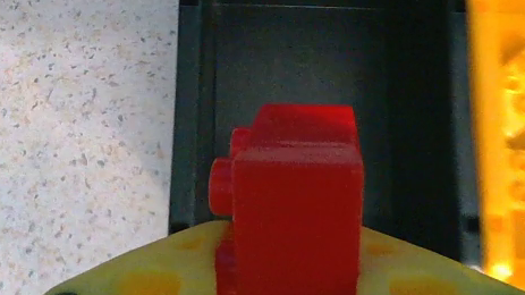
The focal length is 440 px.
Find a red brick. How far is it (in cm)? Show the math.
Location: (297, 202)
Edge pixels: (229, 232), (360, 232)
Size in the image = 360 − 229 = 131 px
Physical size ≈ 1.9 cm
Depth = focal length × physical size / size in the image = 440 × 1.9 / 131 = 6.4 cm
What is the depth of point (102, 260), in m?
0.230
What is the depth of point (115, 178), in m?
0.236
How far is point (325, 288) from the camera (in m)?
0.066
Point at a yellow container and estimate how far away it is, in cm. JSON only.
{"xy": [481, 43], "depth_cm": 18.2}
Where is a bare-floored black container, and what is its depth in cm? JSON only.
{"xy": [189, 66], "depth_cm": 17.0}
